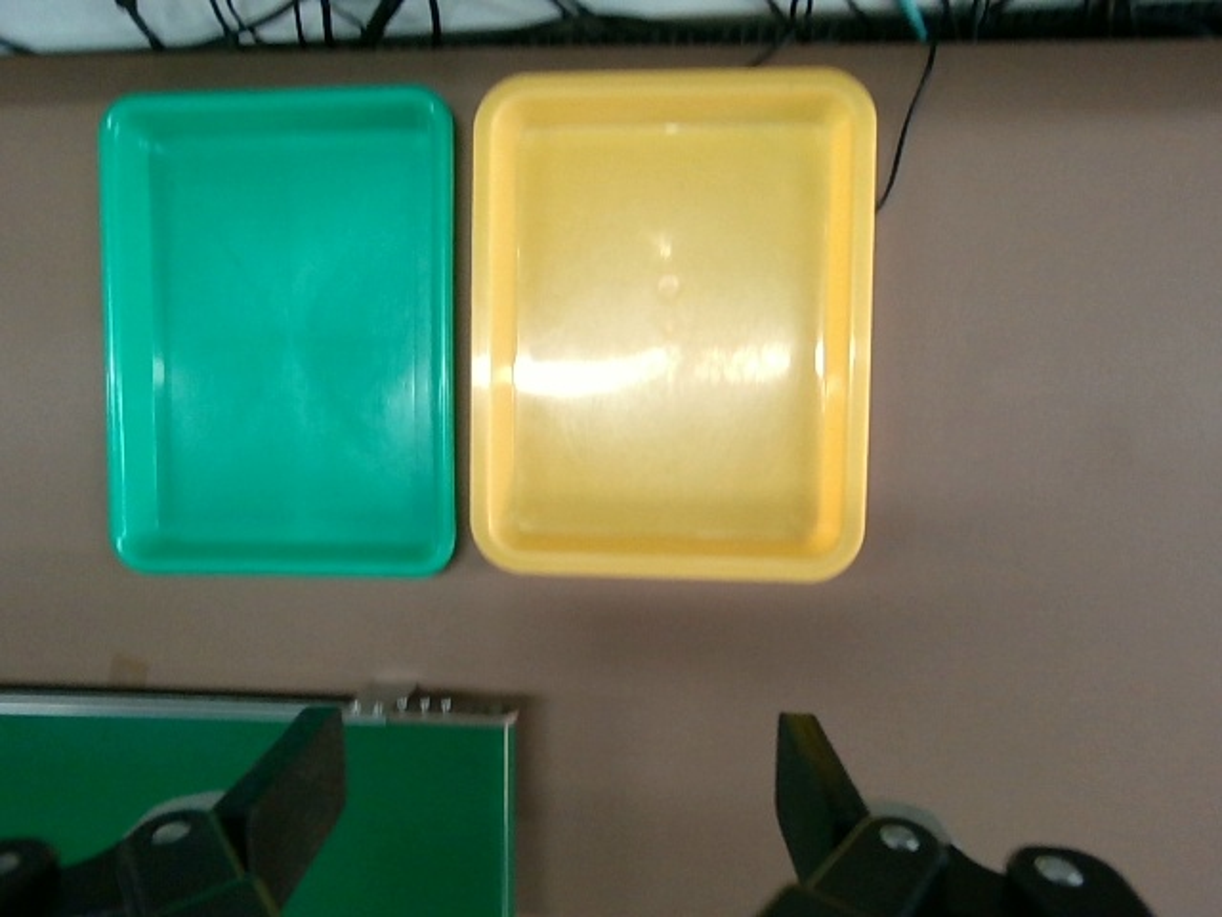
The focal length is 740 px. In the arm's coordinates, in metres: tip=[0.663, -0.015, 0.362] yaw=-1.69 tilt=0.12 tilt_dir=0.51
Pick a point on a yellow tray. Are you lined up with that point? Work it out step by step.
Yellow tray: at (673, 234)
Spot straight below the gripper: (631, 536)
Gap right in the picture ≈ 0.031 m
Gap up in the picture ≈ 0.210 m
Picture right, in the arm's axes = (cos(yaw), sin(yaw)) = (cos(-1.69), sin(-1.69)) = (-0.119, -0.993)
Picture up, in the arm's axes = (-sin(yaw), cos(yaw)) = (0.993, -0.119)
Move = gap right × picture right + gap up × picture up = 0.031 × (-0.119, -0.993) + 0.210 × (0.993, -0.119) = (0.205, -0.056) m
Goal = tip + move = (0.663, -0.015) + (0.205, -0.056) = (0.868, -0.071) m
Distance to move = √(0.205² + (-0.056)²) = 0.213 m
Lined up (within 0.02 m)? 0.213 ≥ 0.02, so no
